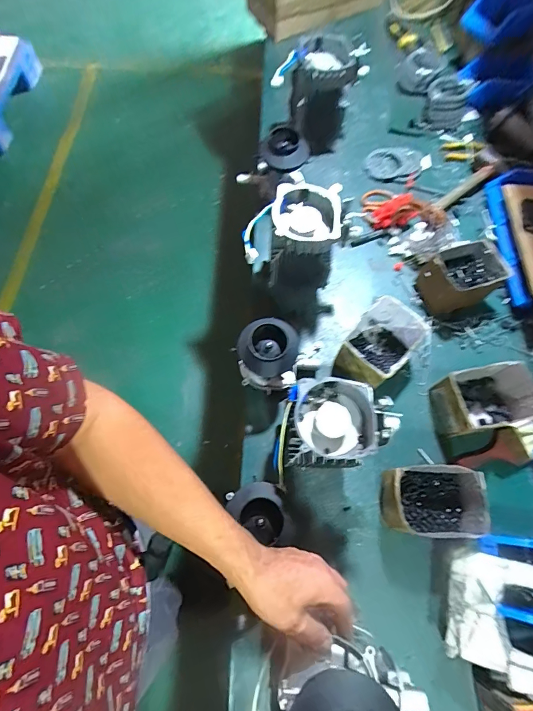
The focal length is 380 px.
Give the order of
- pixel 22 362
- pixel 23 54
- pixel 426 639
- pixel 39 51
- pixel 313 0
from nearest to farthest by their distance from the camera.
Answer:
pixel 22 362, pixel 426 639, pixel 313 0, pixel 23 54, pixel 39 51

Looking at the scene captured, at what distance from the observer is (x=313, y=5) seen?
106.4 centimetres

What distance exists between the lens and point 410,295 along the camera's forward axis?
865 millimetres

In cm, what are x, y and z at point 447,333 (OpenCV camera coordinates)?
(39.1, -4.6, 81.5)

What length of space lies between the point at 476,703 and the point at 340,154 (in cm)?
116.3

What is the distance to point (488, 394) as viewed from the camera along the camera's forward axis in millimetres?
745

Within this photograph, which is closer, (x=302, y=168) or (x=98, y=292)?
(x=302, y=168)

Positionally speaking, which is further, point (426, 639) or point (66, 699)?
point (426, 639)

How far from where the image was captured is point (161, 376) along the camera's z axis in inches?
63.06

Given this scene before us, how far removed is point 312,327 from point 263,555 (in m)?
0.50

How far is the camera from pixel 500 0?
94.3 centimetres

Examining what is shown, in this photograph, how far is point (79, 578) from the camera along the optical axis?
0.846 feet

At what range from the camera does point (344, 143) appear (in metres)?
1.04

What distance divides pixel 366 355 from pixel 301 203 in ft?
1.08

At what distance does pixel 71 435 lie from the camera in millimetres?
317

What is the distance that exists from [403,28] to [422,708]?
1685mm

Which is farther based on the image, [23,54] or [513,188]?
[23,54]

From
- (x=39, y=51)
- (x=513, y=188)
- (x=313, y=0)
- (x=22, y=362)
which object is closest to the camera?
(x=22, y=362)

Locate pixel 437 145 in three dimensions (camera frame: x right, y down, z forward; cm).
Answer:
(47.0, -57.9, 103.9)

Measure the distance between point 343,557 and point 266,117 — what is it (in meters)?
1.15

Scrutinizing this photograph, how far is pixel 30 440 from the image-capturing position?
10.35 inches

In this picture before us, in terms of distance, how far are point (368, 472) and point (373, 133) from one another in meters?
0.94

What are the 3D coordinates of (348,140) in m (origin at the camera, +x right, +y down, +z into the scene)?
(0.228, -0.596, 1.048)
